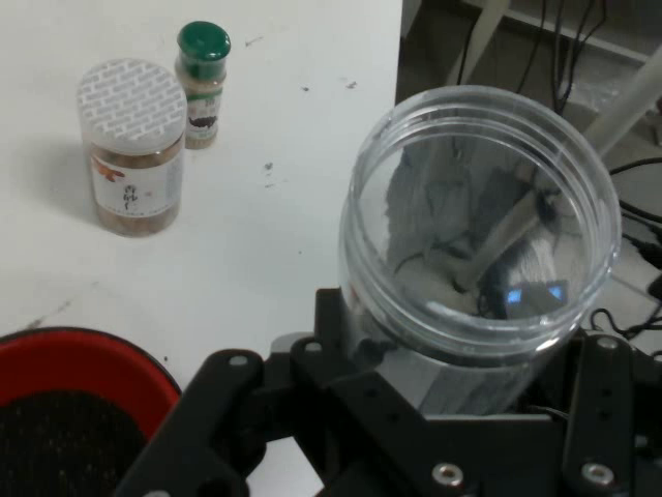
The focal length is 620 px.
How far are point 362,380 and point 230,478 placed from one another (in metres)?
0.032

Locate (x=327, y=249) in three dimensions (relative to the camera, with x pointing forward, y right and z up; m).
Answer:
(0.504, -0.004, -0.001)

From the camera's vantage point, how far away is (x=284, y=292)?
18.80 inches

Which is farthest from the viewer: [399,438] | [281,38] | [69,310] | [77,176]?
[281,38]

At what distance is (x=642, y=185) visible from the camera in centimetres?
138.8

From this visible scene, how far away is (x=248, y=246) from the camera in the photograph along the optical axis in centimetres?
48.8

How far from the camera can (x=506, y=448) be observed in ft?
0.364

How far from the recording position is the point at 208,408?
121 mm

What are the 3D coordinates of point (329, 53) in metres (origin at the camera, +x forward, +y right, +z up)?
(0.610, -0.003, 0.189)

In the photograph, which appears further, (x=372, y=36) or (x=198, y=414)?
(x=372, y=36)

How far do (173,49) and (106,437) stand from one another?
34.7cm

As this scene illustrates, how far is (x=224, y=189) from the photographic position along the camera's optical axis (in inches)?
20.00

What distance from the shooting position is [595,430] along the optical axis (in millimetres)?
110

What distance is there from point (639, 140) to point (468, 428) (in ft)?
4.992

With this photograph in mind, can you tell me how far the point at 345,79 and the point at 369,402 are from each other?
0.520 metres

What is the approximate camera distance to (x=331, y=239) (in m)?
0.510

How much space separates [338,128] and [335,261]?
136 millimetres

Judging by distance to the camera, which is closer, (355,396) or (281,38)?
(355,396)

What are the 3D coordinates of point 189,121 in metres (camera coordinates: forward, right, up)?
(0.488, -0.111, 0.098)

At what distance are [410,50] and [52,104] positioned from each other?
1.061 metres

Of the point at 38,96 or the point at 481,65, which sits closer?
the point at 38,96

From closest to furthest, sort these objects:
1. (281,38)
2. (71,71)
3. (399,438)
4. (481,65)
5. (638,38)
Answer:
(399,438)
(71,71)
(281,38)
(638,38)
(481,65)

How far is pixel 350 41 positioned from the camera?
624mm
